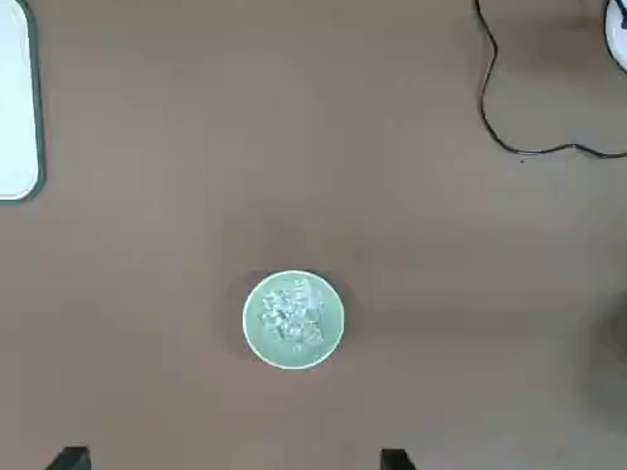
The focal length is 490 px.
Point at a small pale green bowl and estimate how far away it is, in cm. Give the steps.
Location: (272, 350)
Opposite edges: (243, 320), (344, 320)
Span in the image = 344 - 243 = 101 px
Actual span: about 12.2 cm
Depth = focal length * actual span / span in the image = 490 * 12.2 / 101 = 59.2 cm
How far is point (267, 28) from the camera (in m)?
0.569
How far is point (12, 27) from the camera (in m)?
0.568
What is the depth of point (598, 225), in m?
0.605
